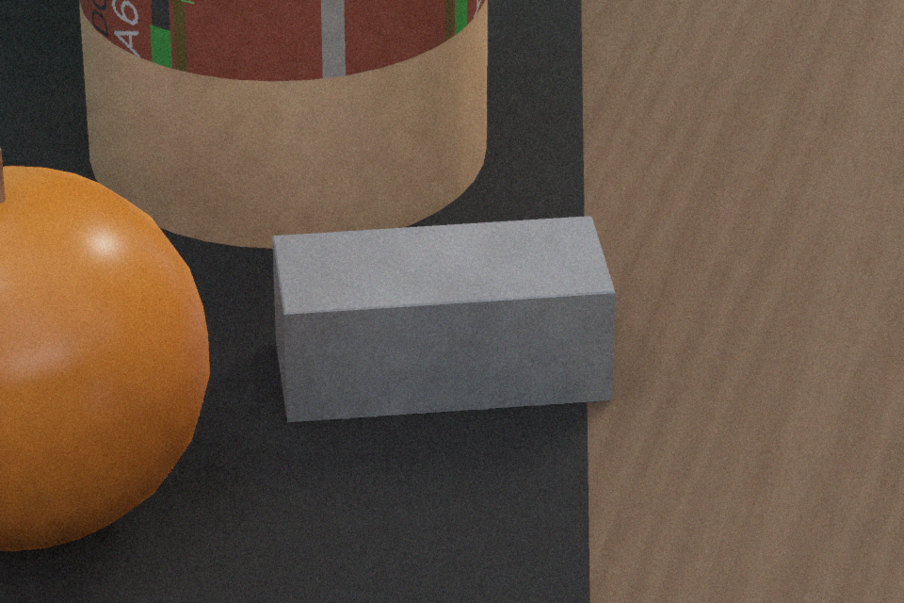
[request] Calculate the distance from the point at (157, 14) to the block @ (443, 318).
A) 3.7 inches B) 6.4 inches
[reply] A
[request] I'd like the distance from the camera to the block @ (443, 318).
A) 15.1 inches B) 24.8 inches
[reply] B
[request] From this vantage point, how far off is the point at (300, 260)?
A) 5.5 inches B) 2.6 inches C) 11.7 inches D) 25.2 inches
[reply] D
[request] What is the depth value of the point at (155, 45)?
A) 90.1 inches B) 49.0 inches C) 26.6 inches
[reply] C
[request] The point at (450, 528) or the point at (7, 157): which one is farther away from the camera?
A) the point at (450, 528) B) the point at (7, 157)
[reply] B
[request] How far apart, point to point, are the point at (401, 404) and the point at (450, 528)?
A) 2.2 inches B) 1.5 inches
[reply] B
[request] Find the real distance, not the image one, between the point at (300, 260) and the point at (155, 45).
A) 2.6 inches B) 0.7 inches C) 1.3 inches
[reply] A
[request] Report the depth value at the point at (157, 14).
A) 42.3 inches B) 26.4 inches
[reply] B
